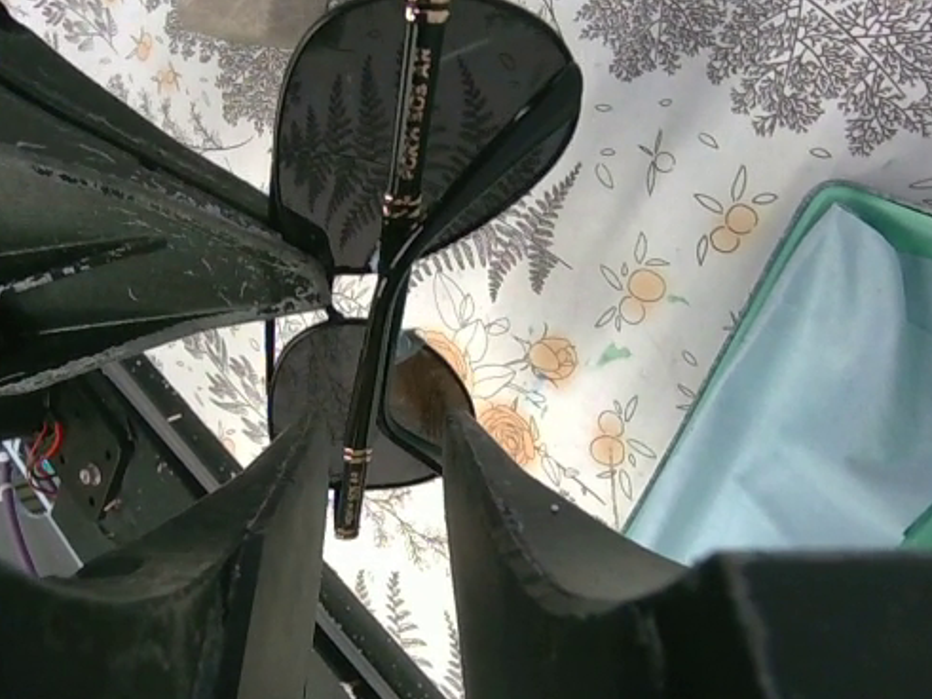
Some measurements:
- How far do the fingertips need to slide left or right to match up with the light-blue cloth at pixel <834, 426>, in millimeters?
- Maybe 128 millimeters right.
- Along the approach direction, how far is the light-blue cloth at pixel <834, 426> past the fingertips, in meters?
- Roughly 0.033 meters.
